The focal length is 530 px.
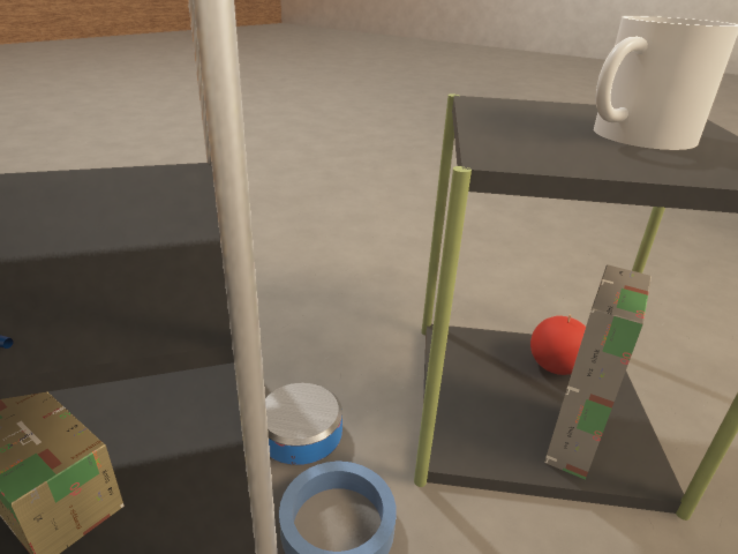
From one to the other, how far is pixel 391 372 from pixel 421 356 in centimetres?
5.1

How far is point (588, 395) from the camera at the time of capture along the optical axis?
0.45 metres

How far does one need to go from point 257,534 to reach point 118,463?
0.21m

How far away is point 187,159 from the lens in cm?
126.8

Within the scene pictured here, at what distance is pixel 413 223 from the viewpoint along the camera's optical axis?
100.3cm

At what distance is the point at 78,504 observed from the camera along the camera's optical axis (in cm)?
40.9

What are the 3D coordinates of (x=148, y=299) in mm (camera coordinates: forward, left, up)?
(306, 129, -13)

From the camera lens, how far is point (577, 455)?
47.9cm

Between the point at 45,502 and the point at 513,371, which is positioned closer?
the point at 45,502

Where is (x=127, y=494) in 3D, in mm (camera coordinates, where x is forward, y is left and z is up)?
(458, 210, -189)

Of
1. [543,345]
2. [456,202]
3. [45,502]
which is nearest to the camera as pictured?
[456,202]

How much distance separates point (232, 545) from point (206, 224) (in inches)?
10.09

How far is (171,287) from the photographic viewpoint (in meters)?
0.32

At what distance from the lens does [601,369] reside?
43.1cm

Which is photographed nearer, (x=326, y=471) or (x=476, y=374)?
(x=326, y=471)

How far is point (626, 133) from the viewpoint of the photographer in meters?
0.41

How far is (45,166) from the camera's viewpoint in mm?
1187

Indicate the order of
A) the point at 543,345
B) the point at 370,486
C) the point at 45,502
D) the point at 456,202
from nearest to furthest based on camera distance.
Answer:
the point at 456,202 → the point at 45,502 → the point at 370,486 → the point at 543,345

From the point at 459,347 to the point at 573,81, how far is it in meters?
2.24

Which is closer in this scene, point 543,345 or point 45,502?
point 45,502

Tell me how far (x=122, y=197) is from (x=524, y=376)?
45.8 centimetres

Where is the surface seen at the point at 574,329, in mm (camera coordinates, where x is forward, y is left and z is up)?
(586, -229, -58)

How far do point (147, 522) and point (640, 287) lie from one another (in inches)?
17.96
